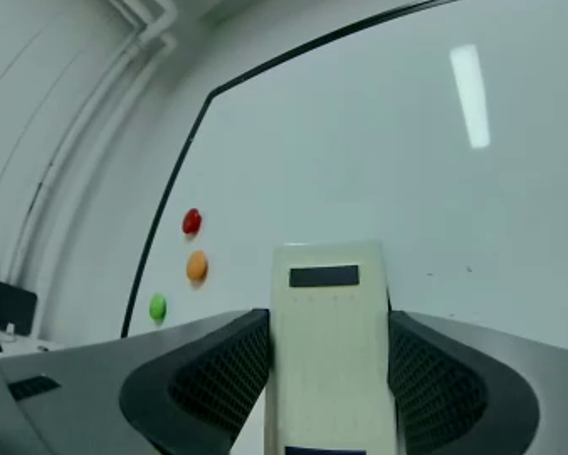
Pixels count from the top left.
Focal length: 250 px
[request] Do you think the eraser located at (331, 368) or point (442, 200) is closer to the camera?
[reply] the eraser located at (331, 368)
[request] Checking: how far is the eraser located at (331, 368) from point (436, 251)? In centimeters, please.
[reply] 8.2cm
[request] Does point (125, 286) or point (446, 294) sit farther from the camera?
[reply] point (125, 286)
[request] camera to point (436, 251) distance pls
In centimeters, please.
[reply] 12.4cm
